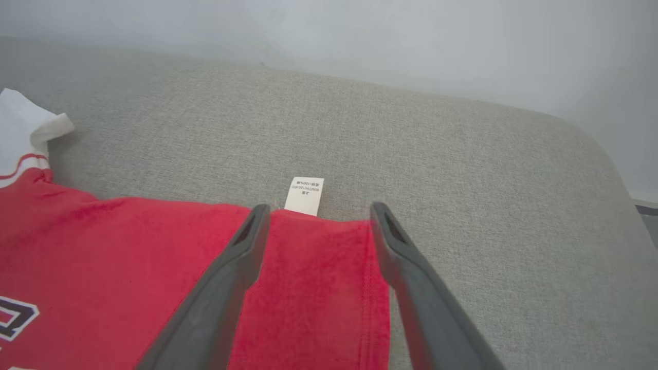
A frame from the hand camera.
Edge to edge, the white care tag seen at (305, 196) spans 2.7 cm.
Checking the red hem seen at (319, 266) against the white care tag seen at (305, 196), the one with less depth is the red hem.
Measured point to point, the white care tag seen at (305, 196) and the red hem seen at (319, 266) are 6.0 cm apart.
